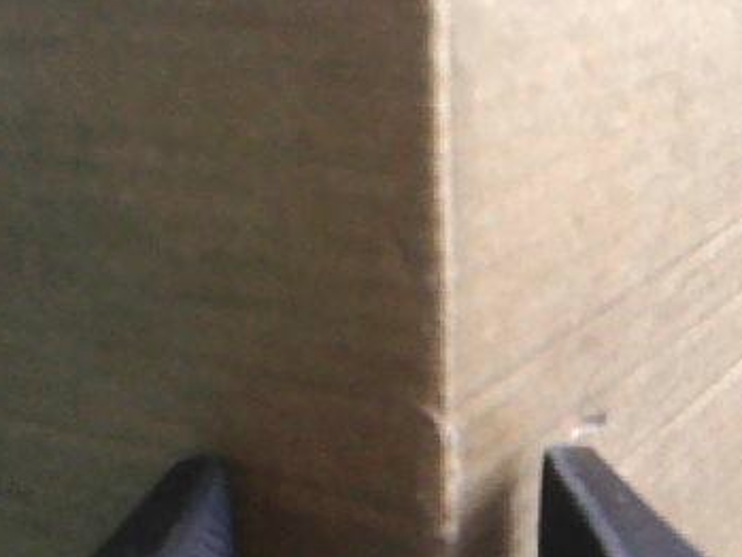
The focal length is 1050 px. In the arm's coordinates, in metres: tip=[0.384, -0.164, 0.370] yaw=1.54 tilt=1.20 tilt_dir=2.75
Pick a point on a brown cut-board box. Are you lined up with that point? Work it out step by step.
Brown cut-board box: pixel (351, 145)
Where the gripper would land if it went straight down: (388, 529)
Offset right in the image ≈ -0.031 m
Offset up in the image ≈ 0.018 m
Image right, in the arm's axes = (cos(yaw), sin(yaw)) = (cos(1.54), sin(1.54)) = (0.031, 1.000)
Image up, in the arm's axes = (-sin(yaw), cos(yaw)) = (-1.000, 0.031)
Move = offset right × image right + offset up × image up = -0.031 × (0.031, 1.000) + 0.018 × (-1.000, 0.031) = (-0.019, -0.030) m
Target = tip + move = (0.384, -0.164) + (-0.019, -0.030) = (0.365, -0.194) m
Length of the move = √((-0.019)² + (-0.030)²) = 0.036 m
Lined up (within 0.02 m)? 0.036 ≥ 0.02, so no
